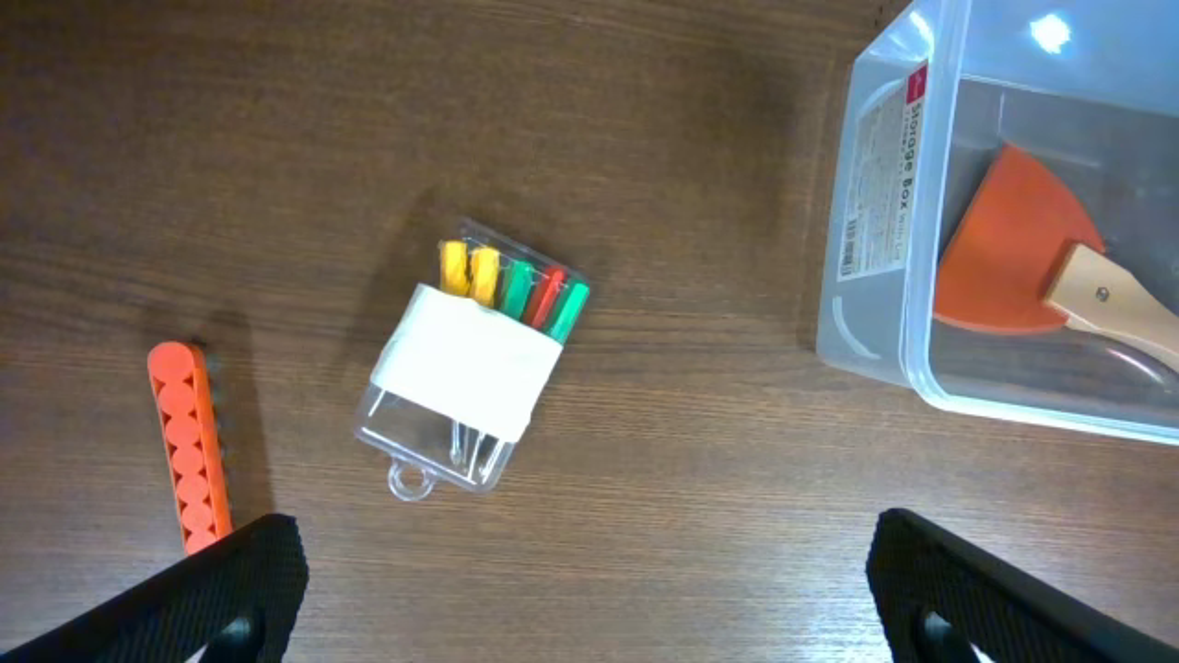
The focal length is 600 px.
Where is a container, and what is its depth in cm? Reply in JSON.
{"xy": [476, 343], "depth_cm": 26.2}
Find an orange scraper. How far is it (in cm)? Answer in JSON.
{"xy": [1028, 282], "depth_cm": 30.7}
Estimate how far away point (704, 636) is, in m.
0.302
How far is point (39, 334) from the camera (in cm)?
27.3
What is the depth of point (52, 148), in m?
0.274
